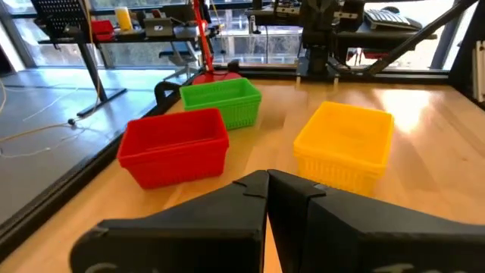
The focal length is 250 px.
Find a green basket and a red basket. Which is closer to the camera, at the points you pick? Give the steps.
Green basket: pixel (238, 105), depth ≈ 48.6 cm
Red basket: pixel (194, 148), depth ≈ 35.1 cm
Depths: 35.1 < 48.6
Closer to the camera: red basket
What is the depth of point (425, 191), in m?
0.34
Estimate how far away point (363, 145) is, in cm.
42.8
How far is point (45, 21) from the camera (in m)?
2.19
